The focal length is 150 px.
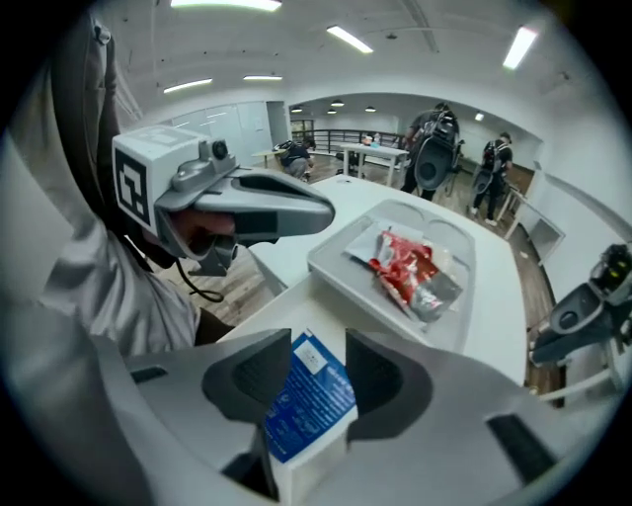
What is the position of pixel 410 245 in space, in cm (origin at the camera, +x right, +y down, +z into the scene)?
(11.4, -1.3, 16.6)

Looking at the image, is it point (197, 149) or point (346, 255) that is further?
point (346, 255)

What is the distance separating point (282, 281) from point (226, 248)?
5.36 inches

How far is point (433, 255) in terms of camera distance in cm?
15.7

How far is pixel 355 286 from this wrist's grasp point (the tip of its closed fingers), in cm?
6.7

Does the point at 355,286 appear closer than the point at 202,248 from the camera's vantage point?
No

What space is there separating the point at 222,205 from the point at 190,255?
54 mm

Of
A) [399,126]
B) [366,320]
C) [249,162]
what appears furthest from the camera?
[249,162]

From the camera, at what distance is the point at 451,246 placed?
0.593 ft

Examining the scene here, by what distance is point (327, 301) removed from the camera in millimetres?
201

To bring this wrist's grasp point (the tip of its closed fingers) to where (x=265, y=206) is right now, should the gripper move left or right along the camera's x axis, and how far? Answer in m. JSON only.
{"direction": "left", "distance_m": 0.029}

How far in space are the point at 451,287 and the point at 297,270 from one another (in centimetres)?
23.4

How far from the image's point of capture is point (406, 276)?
0.141 m

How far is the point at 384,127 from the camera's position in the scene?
3683 millimetres

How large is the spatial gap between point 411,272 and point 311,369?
0.150 meters

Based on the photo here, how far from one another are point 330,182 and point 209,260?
618mm

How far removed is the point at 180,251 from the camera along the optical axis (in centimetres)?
9.6

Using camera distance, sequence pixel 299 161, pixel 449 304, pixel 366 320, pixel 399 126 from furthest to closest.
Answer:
1. pixel 399 126
2. pixel 299 161
3. pixel 366 320
4. pixel 449 304

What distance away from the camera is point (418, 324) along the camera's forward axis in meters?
0.118

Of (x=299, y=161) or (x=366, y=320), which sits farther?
(x=299, y=161)

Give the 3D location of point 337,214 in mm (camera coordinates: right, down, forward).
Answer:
(59, -120, 427)

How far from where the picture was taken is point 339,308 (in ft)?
0.629

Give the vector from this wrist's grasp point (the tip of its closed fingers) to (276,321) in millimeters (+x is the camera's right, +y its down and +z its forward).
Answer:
(-46, 31, 72)

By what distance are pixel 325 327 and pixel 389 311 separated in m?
0.083

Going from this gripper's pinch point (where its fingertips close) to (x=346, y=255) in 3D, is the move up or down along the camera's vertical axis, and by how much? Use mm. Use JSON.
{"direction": "up", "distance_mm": 53}

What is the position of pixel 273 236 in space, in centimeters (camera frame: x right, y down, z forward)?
(-3.5, -1.5, 11.4)

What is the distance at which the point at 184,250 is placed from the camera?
0.095 metres
